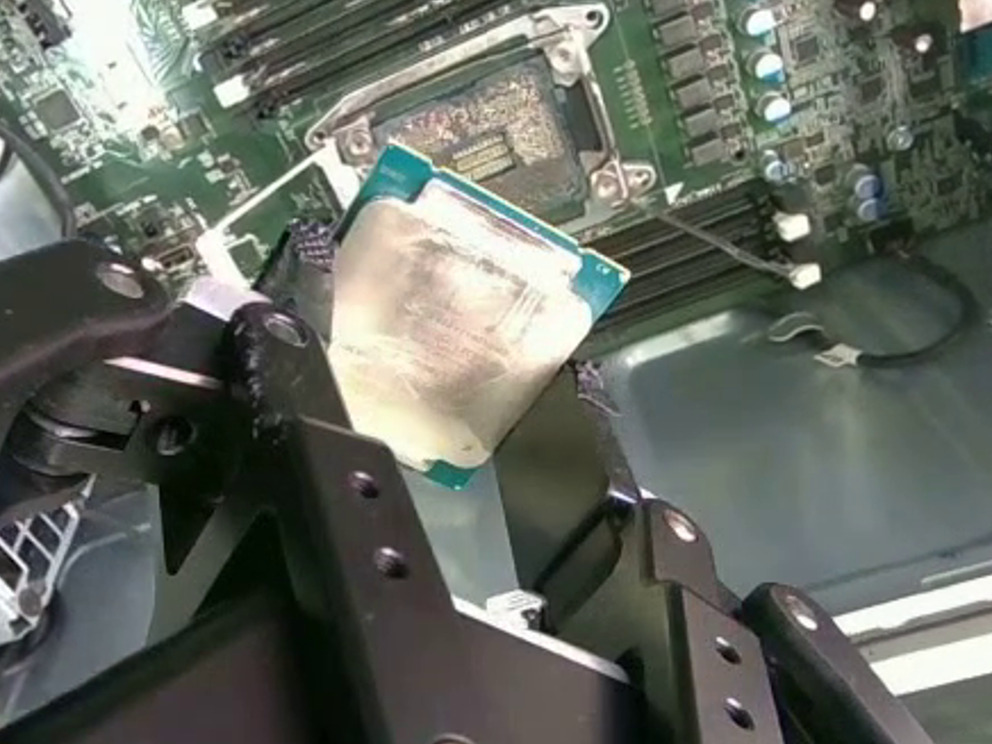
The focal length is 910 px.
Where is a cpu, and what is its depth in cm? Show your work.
Pixel: (456, 324)
Edges: (332, 261), (546, 383)
Span in pixels = √((546 - 332)² + (383 - 261)²) = 246 px
Physical span ≈ 4.1 cm
Distance = focal length × physical span / span in pixels = 910 × 4.1 / 246 = 15.2 cm
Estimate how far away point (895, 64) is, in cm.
28.2
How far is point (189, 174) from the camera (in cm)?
30.7
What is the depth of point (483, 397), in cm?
15.3
